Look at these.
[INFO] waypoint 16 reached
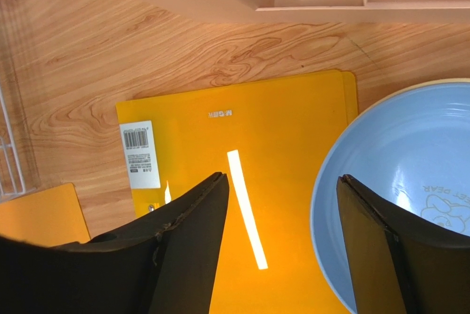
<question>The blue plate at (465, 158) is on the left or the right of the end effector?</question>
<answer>right</answer>
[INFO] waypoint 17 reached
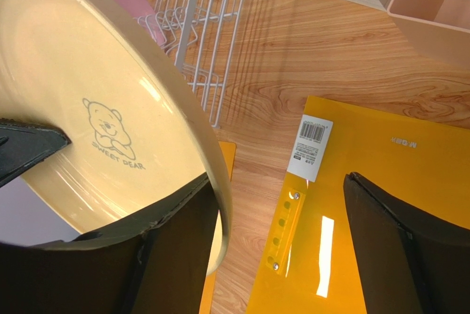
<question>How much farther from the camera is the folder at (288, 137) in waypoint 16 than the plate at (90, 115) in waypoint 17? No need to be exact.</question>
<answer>4 inches</answer>
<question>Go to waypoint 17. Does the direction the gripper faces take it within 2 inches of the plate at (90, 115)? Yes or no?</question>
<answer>no</answer>
